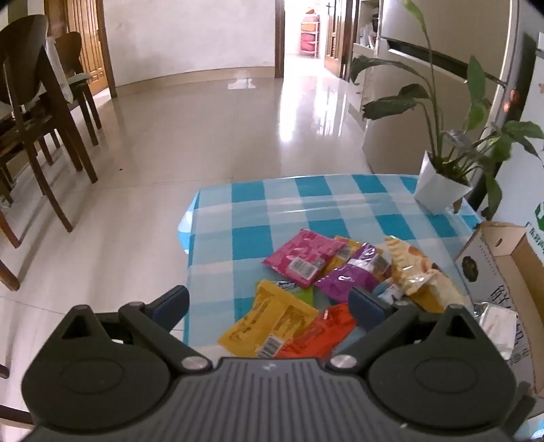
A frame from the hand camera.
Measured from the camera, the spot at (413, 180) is 18.1 inches away.
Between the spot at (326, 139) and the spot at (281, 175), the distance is 16.7 inches.
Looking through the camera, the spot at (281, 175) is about 39.0 inches away.
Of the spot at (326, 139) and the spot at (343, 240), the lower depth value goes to the spot at (343, 240).
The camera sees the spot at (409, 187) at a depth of 17.3 inches.
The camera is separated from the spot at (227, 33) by 71.7 inches.
